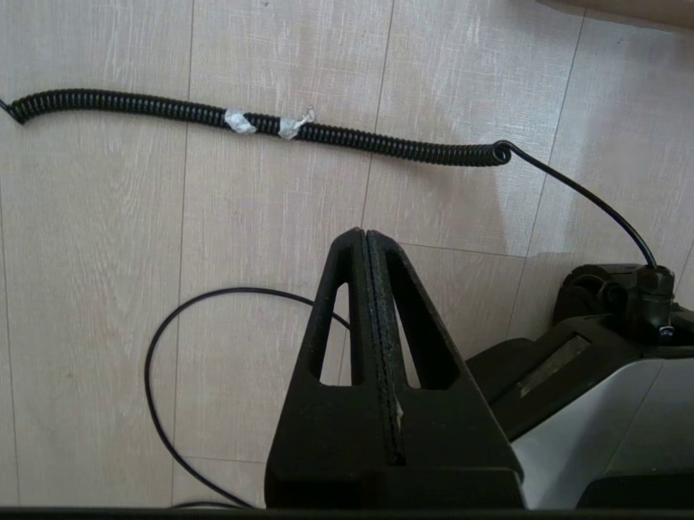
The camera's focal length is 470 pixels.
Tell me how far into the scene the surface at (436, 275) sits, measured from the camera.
Its depth is about 577 mm.

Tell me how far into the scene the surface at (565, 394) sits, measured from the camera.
Its depth is about 345 mm.

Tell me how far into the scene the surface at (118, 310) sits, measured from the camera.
Its depth is about 560 mm.

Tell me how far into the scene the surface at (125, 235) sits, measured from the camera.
Its depth is about 536 mm.

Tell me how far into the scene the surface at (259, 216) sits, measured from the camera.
Its depth is about 543 mm.

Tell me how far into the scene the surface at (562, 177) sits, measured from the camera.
Its depth is about 557 mm.

